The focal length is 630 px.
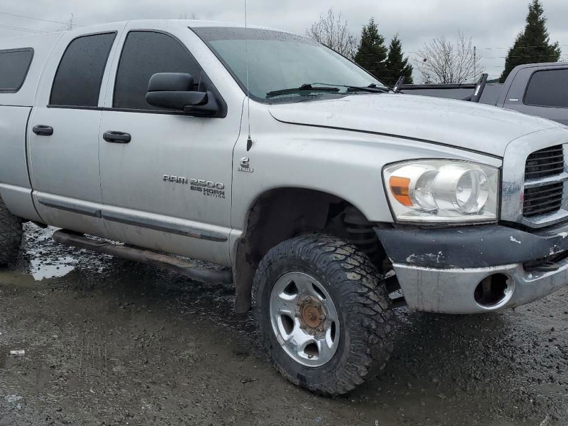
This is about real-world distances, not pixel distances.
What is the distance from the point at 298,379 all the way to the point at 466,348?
119 cm

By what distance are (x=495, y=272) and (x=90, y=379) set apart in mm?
2136

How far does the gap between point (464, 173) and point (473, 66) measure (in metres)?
40.5

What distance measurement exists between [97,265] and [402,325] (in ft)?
9.20

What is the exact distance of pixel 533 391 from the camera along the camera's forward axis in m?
3.28

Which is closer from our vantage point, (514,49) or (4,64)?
(4,64)

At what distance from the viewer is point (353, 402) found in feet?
10.3

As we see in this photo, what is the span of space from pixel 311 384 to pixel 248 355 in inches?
25.4

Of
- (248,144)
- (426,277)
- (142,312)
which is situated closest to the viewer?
(426,277)

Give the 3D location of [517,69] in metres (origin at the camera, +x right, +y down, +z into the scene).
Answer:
(2.63, -1.62, 7.09)

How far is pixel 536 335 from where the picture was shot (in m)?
4.04

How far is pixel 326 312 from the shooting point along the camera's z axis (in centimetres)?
310

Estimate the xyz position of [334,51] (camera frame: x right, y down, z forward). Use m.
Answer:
(0.38, -1.21, 4.73)

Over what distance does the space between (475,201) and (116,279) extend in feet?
10.7

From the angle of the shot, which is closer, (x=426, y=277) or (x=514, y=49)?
(x=426, y=277)

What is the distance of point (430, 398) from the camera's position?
321 cm

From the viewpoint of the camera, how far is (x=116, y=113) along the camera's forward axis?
13.1 ft

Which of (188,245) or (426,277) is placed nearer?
(426,277)

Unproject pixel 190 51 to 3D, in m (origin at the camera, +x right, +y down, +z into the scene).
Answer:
(-0.56, -0.95, 3.71)

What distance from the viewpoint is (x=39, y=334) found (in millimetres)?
3966

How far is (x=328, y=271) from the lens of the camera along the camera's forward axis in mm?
2956

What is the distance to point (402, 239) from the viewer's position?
276 cm

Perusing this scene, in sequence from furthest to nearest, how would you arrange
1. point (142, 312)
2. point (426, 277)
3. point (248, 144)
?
point (142, 312) → point (248, 144) → point (426, 277)
